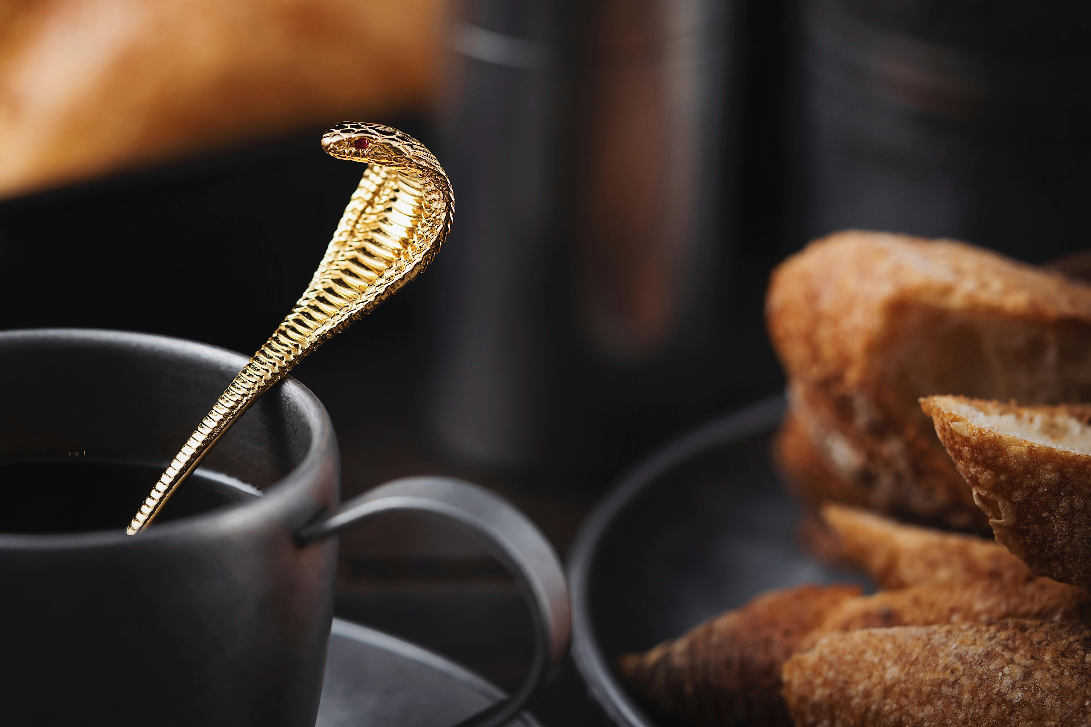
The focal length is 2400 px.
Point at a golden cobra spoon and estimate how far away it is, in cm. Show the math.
Pixel: (341, 276)
Opposite edges: (136, 533), (428, 151)
Size in pixels = √((428 - 136)² + (533 - 151)²) = 481 px
Real size ≈ 6.8 cm
Depth = focal length × real size / size in pixels = 2400 × 6.8 / 481 = 33.9 cm
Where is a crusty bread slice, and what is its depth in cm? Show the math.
Pixel: (917, 551)
Opposite edges: (823, 520), (1033, 576)
Size in pixels = √((1033 - 823)² + (576 - 520)²) = 217 px
Real size ≈ 3.9 cm
Depth = focal length × real size / size in pixels = 2400 × 3.9 / 217 = 43.1 cm
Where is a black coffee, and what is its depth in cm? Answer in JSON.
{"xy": [43, 495], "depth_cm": 35.7}
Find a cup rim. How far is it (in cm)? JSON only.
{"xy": [59, 539], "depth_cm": 31.5}
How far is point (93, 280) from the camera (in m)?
0.569
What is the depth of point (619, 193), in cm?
58.1
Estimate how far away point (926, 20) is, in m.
0.543
